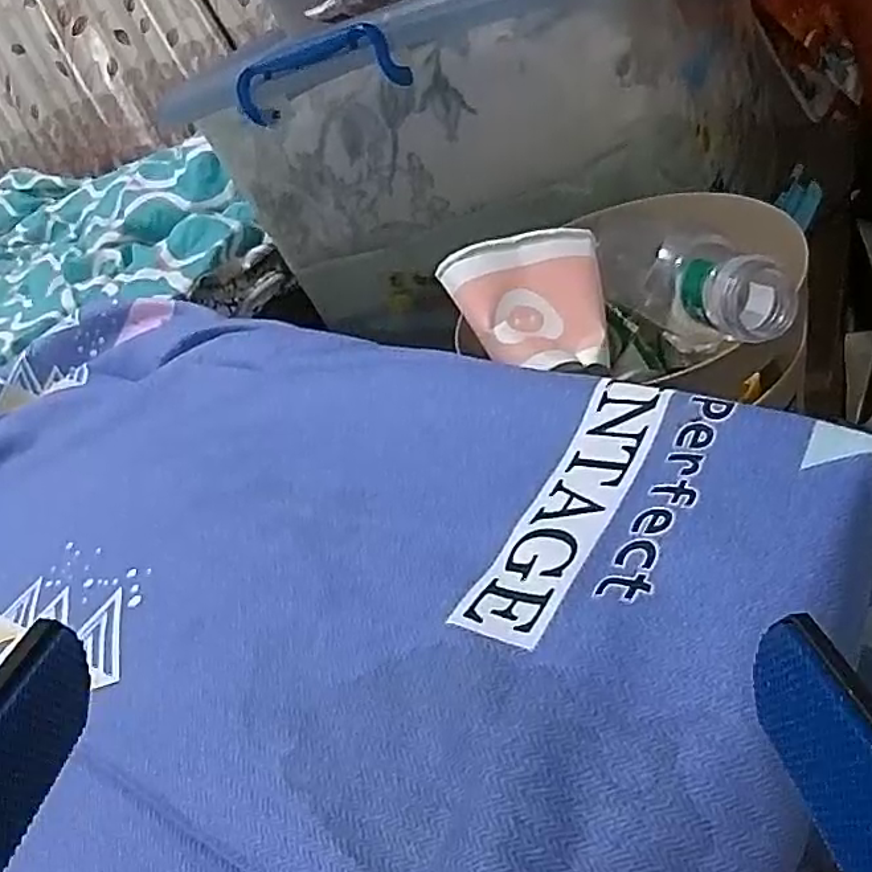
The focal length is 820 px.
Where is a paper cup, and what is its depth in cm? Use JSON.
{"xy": [535, 307], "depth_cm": 42.6}
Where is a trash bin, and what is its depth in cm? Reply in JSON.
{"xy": [773, 228], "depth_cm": 45.6}
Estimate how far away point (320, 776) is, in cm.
24.7
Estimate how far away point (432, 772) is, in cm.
23.3
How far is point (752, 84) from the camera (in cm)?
79.2
